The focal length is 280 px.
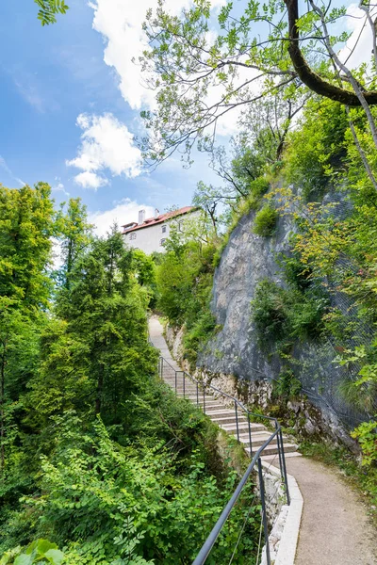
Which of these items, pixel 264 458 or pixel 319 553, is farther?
pixel 264 458

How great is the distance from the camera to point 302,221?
693cm

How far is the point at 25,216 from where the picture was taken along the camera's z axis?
1177cm

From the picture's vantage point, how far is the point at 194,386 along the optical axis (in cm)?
1067

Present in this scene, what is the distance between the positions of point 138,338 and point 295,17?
6.43m

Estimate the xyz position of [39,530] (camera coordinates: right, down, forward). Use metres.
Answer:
(-2.52, 4.19, 4.65)

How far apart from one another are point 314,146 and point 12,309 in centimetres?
1065

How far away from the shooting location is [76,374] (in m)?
6.34

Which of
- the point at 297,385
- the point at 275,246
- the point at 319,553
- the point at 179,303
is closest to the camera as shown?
the point at 319,553

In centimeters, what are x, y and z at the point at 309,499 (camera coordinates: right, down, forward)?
(164, 295, 374)

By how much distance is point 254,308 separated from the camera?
25.9ft

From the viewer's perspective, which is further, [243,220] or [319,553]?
[243,220]

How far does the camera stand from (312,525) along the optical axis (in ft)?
10.4

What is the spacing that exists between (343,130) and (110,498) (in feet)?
27.2

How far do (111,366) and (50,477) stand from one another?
107 inches

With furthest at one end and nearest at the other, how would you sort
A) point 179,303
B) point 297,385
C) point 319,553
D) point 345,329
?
point 179,303
point 297,385
point 345,329
point 319,553

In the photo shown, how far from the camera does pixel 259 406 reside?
7.52 m

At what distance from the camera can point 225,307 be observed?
1074 centimetres

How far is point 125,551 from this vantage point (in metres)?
2.64

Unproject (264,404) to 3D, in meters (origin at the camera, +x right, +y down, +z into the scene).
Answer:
(2.03, 3.27, 7.39)

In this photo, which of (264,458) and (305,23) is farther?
(264,458)

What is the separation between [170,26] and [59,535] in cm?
735

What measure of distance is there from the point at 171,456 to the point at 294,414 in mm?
3068
